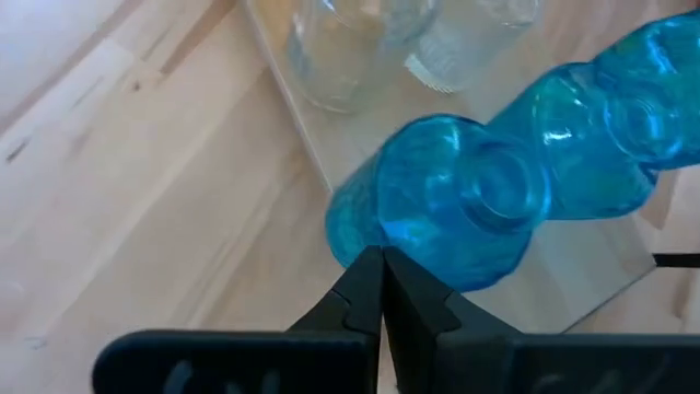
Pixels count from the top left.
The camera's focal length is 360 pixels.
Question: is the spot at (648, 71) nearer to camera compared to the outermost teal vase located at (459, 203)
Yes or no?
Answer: no

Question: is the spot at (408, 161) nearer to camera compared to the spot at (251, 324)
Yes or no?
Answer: yes

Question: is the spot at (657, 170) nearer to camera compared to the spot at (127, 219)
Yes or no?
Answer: yes

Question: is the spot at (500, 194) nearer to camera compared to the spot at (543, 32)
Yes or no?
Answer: yes

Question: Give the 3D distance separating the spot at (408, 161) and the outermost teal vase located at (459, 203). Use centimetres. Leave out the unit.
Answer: 2

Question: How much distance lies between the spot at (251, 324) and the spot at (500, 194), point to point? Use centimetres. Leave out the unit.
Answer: 17

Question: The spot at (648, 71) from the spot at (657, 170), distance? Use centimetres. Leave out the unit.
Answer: 4

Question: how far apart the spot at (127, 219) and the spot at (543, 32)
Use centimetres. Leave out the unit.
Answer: 37

